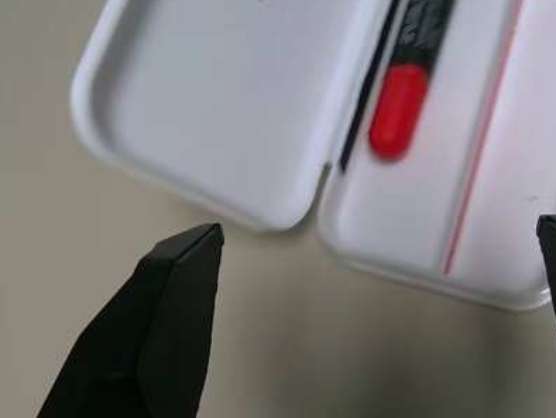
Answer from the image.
Give me the range from the camera to the spot at pixel x=388, y=130. No need to be exact. Answer in a sentence.
From the viewpoint of this photo, the spot at pixel x=388, y=130 is 20 cm away.
How far back from the lens is the spot at pixel x=239, y=417? No need to be exact. Answer in a sentence.
The camera sees the spot at pixel x=239, y=417 at a depth of 20 cm.
The spot at pixel x=253, y=256 vs the spot at pixel x=501, y=213: is the first one farther from the camera? Return a boolean.
true
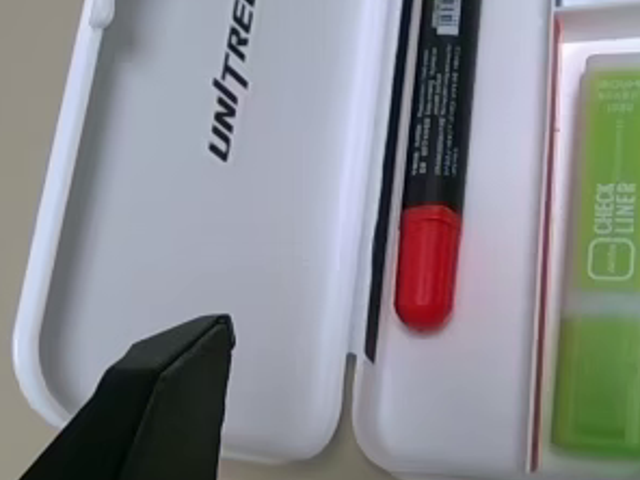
Give me the range from the camera to the spot at pixel x=342, y=135. No need to be exact. Answer in a sentence.
From the viewpoint of this photo, the spot at pixel x=342, y=135 is 26 cm away.
How far back from the lens is the spot at pixel x=225, y=57? No need to be exact. Answer in a sentence.
The camera sees the spot at pixel x=225, y=57 at a depth of 23 cm.
The spot at pixel x=584, y=407 vs the spot at pixel x=215, y=316: is the first one farther from the camera? Return a boolean.
true
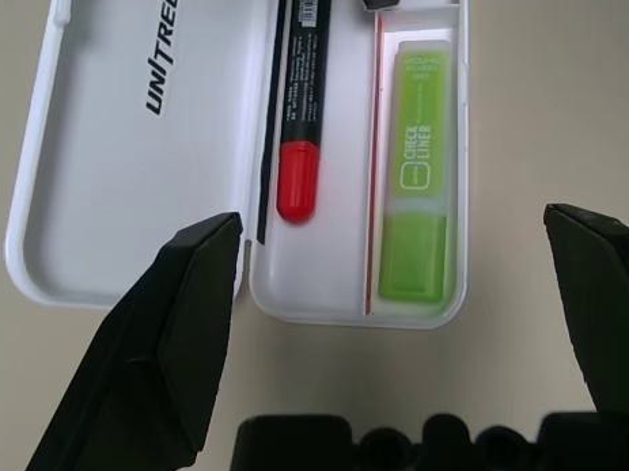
Give me the range from the camera to the spot at pixel x=160, y=107. No need to be exact. Answer in a sentence.
From the viewpoint of this photo, the spot at pixel x=160, y=107 is 21 cm away.
How far back from the lens is the spot at pixel x=450, y=289? No need to be exact. Answer in a sentence.
The camera sees the spot at pixel x=450, y=289 at a depth of 21 cm.
The spot at pixel x=487, y=456 vs the spot at pixel x=313, y=196: is the first one farther from the camera? Return a boolean.
false
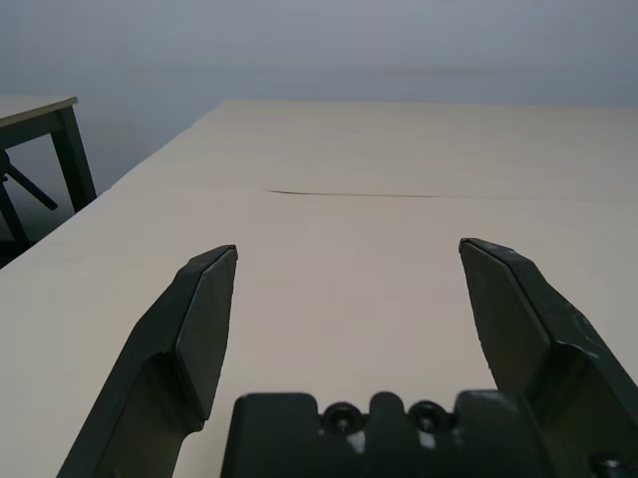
Give me the range from the camera to the spot at pixel x=449, y=368. No need to be exact. Answer in a sentence.
From the viewpoint of this photo, the spot at pixel x=449, y=368 is 21 cm away.
How far back from the lens is the spot at pixel x=470, y=213? No need to be exact. Answer in a sentence.
The camera sees the spot at pixel x=470, y=213 at a depth of 38 cm.
The spot at pixel x=31, y=446 vs the spot at pixel x=310, y=83: is the first one farther from the camera? Return a boolean.
false
